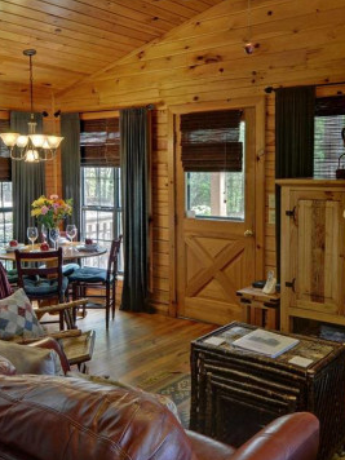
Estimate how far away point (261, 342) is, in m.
2.926
